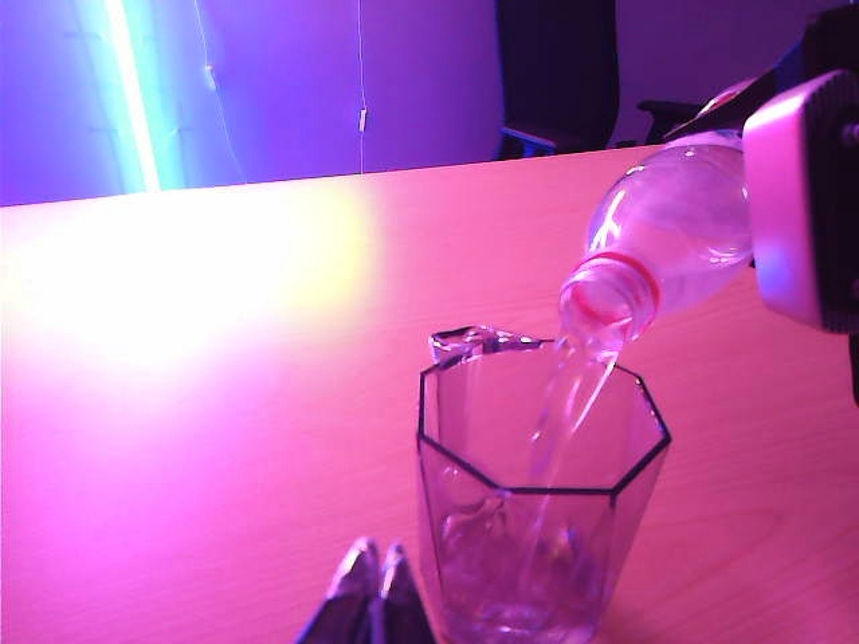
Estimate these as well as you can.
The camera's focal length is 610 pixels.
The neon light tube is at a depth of 152.5 cm.
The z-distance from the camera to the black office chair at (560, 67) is 164.5 cm.
